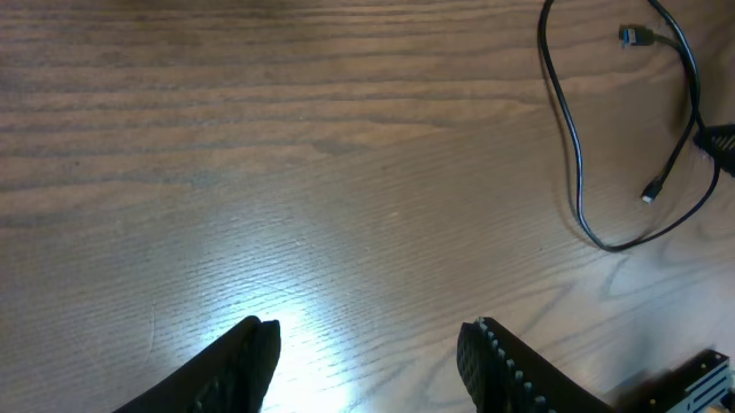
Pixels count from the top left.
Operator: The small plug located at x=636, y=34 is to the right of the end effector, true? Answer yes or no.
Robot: Yes
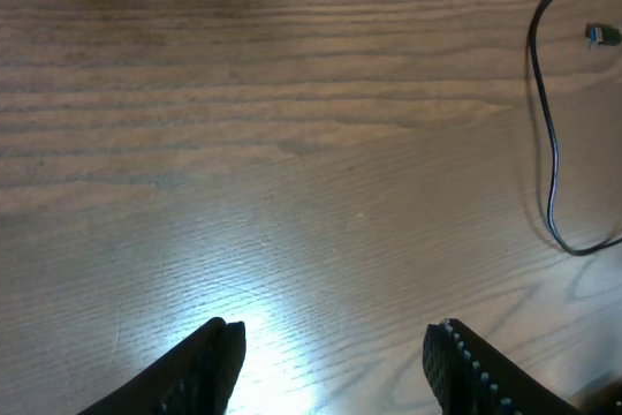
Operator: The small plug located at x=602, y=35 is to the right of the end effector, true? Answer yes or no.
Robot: Yes
